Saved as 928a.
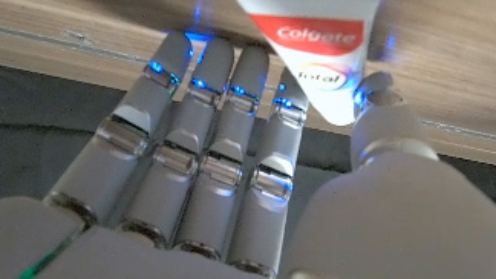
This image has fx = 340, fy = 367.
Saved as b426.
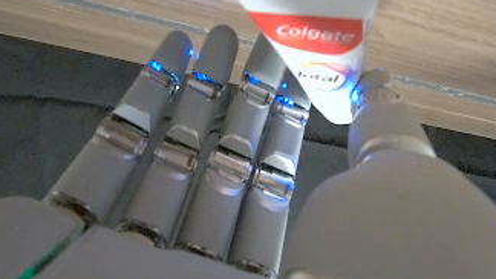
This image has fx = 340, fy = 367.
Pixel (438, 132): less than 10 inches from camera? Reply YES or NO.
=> NO
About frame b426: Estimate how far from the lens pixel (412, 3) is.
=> Around 5.6 inches.
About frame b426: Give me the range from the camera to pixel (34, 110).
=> Estimated at 22.2 inches.
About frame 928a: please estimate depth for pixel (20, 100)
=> Pixel (20, 100) sits about 21.8 inches away.
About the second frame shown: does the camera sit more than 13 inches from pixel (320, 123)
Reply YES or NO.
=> YES
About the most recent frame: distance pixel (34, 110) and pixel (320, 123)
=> Around 19.2 inches, point to point.
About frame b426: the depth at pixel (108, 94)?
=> It's 22.6 inches away.
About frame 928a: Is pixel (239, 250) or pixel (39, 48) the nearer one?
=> That's pixel (239, 250).
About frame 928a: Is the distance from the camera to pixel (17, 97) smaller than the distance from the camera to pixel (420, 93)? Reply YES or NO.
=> NO
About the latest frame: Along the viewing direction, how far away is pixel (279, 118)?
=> It's 5.4 inches away.
